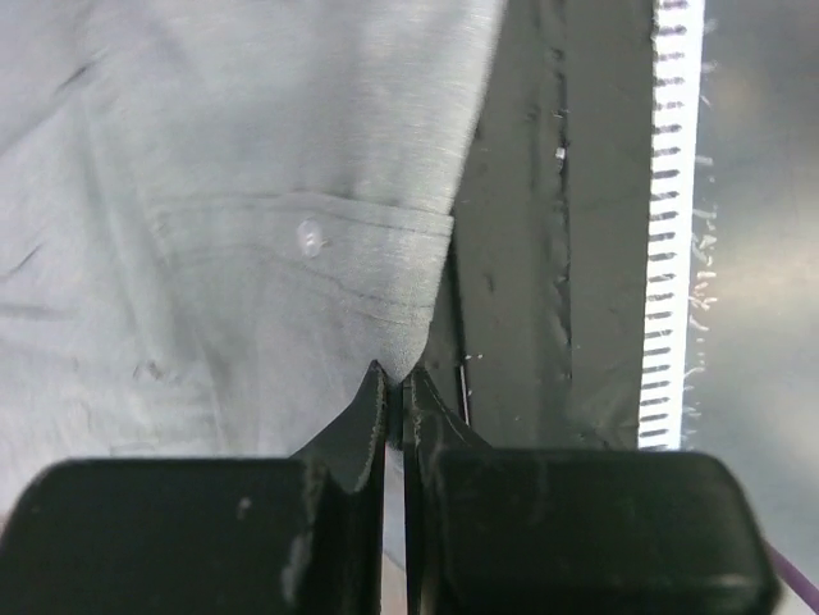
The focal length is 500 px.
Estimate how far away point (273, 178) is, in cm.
24.0
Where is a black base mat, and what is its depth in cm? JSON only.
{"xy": [513, 256], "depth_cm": 26.5}
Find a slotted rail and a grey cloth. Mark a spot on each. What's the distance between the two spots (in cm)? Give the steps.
Slotted rail: at (669, 217), depth ≈ 26.2 cm
Grey cloth: at (256, 191), depth ≈ 24.1 cm
Offset across the image ≈ 21.0 cm
Depth offset = 26.2 - 24.1 = 2.1 cm
Total distance = √(offset across the image² + depth offset²) = √(21.0² + 2.1²) = 21.1 cm
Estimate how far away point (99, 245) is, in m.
0.245
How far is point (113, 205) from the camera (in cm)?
24.1
